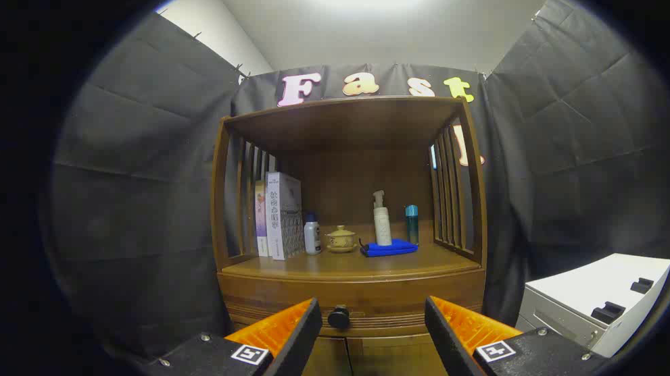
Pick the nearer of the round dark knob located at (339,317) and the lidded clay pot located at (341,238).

the round dark knob

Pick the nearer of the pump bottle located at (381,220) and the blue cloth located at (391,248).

the blue cloth

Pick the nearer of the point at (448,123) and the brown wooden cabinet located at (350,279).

the brown wooden cabinet located at (350,279)

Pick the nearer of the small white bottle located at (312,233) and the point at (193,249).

the small white bottle located at (312,233)

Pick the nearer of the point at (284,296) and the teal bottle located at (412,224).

the point at (284,296)

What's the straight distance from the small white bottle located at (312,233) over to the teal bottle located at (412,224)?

~27.8 centimeters

